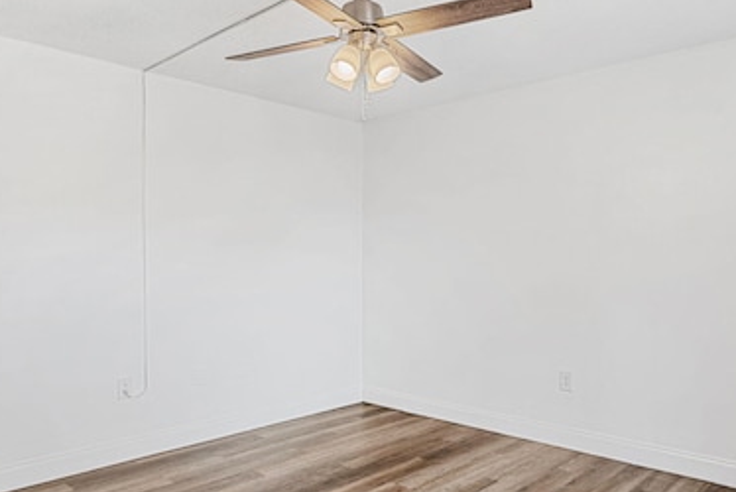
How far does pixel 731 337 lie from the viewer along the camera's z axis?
2909 millimetres

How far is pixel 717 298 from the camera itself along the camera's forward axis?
2.97m

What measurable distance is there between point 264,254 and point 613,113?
98.8 inches

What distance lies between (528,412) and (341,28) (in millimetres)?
2706

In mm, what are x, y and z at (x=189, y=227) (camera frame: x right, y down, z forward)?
(-1140, -113, 3901)

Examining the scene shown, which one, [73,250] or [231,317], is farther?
[231,317]

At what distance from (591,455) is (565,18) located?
8.07 feet

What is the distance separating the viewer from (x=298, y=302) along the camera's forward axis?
14.7ft

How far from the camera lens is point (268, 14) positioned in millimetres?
2851

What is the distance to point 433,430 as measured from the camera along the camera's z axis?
13.2 ft

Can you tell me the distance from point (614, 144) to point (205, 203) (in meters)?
2.62

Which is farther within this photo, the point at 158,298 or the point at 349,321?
the point at 349,321

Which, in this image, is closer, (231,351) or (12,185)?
(12,185)

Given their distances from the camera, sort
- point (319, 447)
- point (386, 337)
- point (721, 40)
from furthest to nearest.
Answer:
point (386, 337), point (319, 447), point (721, 40)

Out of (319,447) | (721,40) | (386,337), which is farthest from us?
(386,337)

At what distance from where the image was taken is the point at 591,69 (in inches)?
138

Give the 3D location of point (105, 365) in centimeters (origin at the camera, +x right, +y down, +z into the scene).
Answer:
(-152, 70, 351)

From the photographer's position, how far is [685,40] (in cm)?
301

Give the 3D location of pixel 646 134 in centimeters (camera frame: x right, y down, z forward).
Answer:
(160, -63, 328)

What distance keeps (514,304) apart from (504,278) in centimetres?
19

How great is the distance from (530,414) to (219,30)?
2919 mm

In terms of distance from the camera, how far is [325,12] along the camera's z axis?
6.81ft

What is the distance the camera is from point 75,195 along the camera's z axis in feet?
11.3
